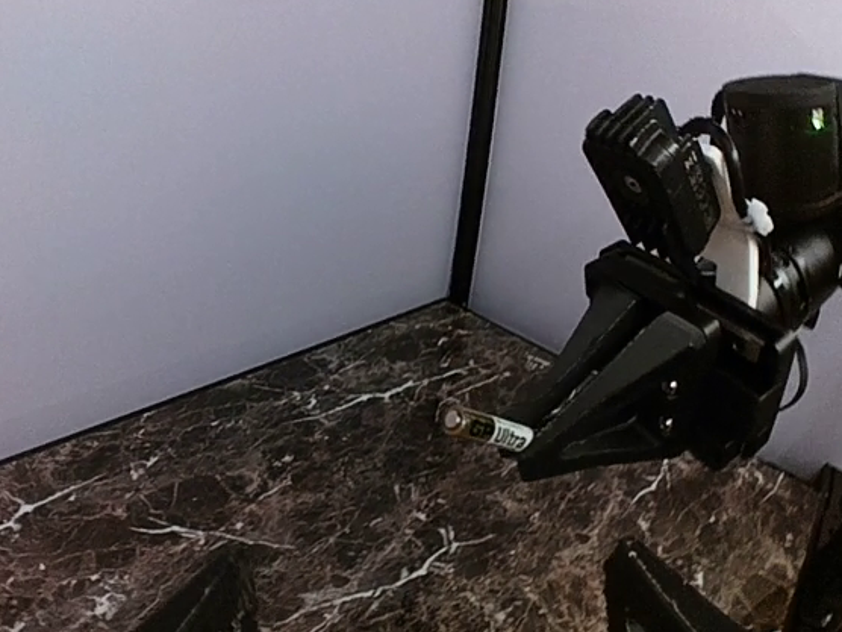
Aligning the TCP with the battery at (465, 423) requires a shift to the right.
